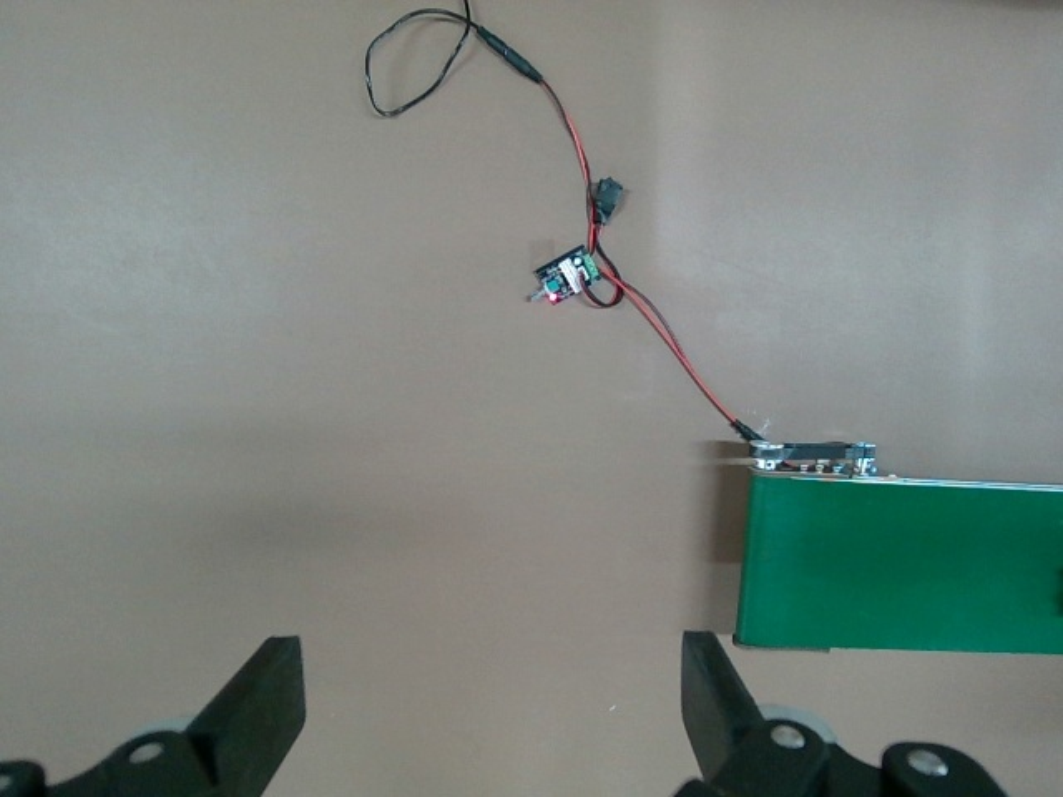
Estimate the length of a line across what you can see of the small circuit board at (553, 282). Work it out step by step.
True span: about 6.6 cm
Endpoints: (528, 297), (593, 260)
Span in the image = sqrt((593 - 528)^2 + (297 - 260)^2) = 75 px
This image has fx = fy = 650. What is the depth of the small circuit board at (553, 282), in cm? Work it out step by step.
Distance from the camera = focal length * true span / span in the image = 650 * 6.6 / 75 = 57.2 cm
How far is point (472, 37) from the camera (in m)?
0.552
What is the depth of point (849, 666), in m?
0.632
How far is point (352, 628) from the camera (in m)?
0.610
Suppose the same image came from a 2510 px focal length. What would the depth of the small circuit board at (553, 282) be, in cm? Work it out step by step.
Distance from the camera = focal length * true span / span in the image = 2510 * 6.6 / 75 = 220.9 cm
